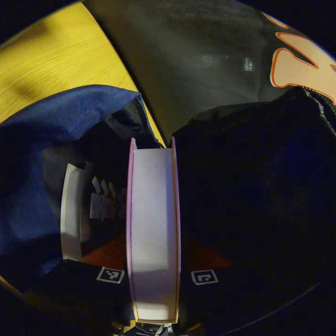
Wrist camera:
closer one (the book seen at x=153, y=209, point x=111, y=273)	point x=111, y=273
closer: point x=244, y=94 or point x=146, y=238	point x=146, y=238
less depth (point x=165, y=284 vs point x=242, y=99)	point x=165, y=284
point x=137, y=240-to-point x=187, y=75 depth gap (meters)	0.182
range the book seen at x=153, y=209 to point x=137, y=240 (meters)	0.027
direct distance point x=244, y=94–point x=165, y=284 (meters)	0.408
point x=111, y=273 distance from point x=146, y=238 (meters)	0.036
